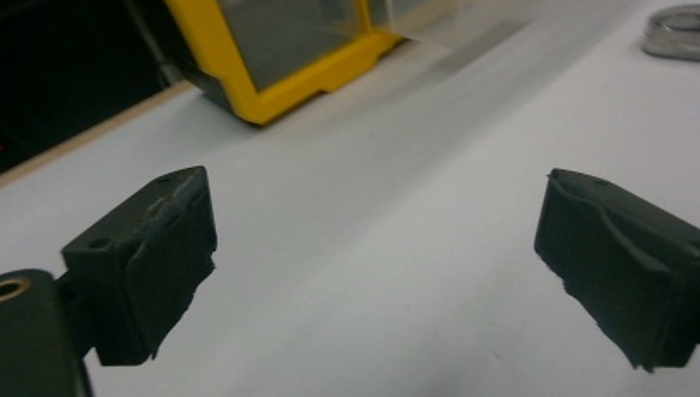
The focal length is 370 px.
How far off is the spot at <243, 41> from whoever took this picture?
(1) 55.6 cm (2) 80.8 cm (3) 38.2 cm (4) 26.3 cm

(4) 26.3 cm

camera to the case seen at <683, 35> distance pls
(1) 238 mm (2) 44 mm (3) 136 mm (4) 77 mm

(1) 238 mm

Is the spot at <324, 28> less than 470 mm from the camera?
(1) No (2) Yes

(2) Yes

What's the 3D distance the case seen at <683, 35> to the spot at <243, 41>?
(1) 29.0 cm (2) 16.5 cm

(1) 29.0 cm

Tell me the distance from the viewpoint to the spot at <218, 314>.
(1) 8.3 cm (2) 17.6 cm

(2) 17.6 cm

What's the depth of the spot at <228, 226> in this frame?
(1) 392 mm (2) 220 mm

(2) 220 mm

